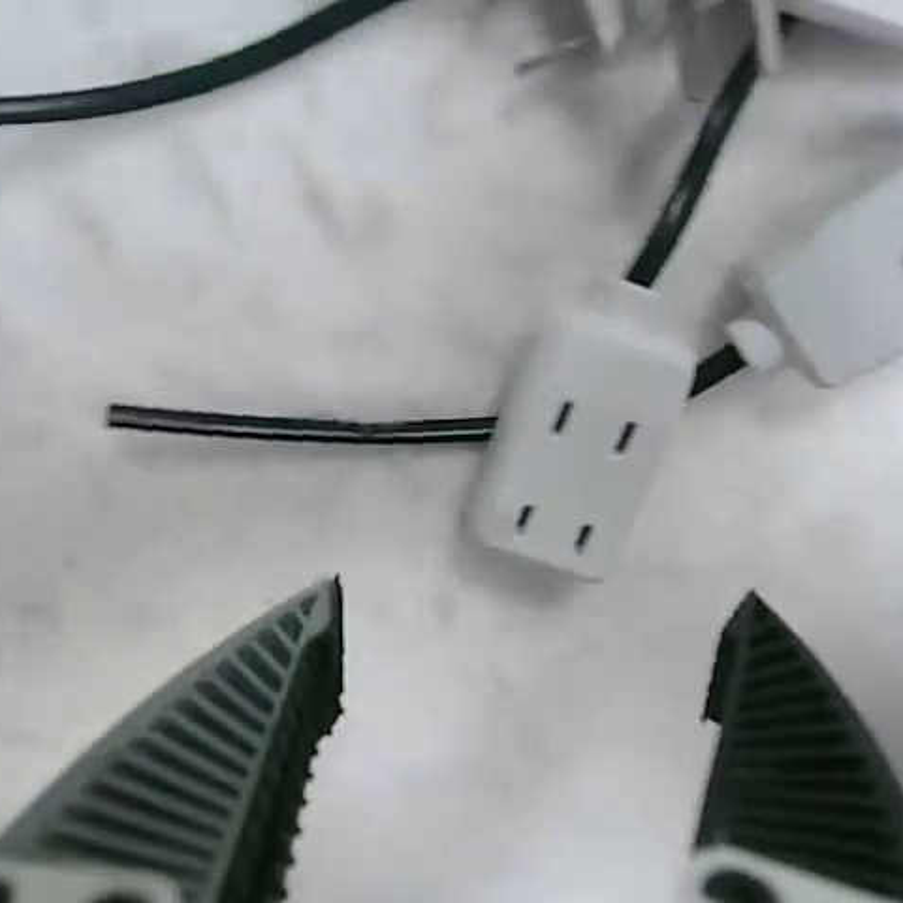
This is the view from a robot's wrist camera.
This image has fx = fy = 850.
How long is the plug at (x=601, y=386) in actual size? Use m. Return JSON. -> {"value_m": 0.057}
Estimate the plug at (x=601, y=386)'s real width, not how big it looks in the image. Use m. Return JSON. -> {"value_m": 0.031}
distance camera the plug at (x=601, y=386)
Use m. Return JSON. -> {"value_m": 0.158}
